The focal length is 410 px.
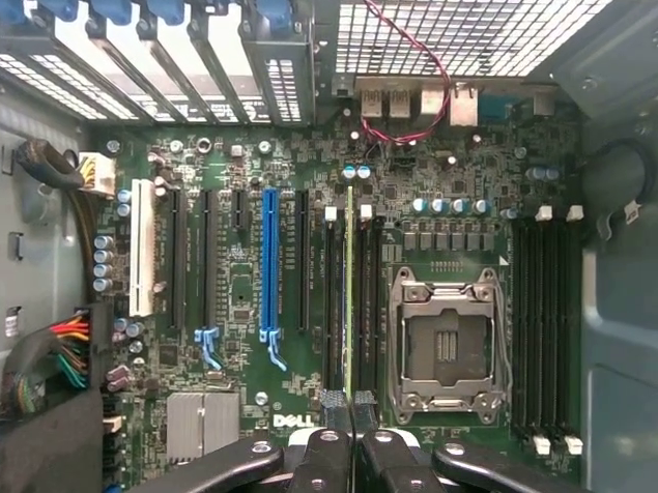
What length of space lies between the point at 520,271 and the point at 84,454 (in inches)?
11.27

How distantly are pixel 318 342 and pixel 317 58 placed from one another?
17.2 cm

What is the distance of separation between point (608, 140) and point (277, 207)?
21.0 cm

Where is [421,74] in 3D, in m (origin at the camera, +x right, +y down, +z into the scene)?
(0.054, -0.101, 0.239)

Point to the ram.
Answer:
(349, 278)

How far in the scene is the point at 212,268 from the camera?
26.5 cm

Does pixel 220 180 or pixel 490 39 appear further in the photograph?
pixel 220 180

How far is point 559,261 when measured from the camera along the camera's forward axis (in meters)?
0.27

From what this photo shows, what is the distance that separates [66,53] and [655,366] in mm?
326

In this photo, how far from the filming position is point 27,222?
0.713 feet

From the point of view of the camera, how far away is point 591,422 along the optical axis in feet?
0.86

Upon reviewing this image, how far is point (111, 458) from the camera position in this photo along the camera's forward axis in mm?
258

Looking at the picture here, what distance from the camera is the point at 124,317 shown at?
26.6cm

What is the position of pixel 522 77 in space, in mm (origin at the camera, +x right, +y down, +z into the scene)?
(115, -100, 241)

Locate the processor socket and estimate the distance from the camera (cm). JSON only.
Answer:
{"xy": [448, 346], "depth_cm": 26.9}

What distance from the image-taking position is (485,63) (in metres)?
0.23

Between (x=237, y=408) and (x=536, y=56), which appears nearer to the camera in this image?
(x=536, y=56)

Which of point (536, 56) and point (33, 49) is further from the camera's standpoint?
point (536, 56)

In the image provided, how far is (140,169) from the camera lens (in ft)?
0.89
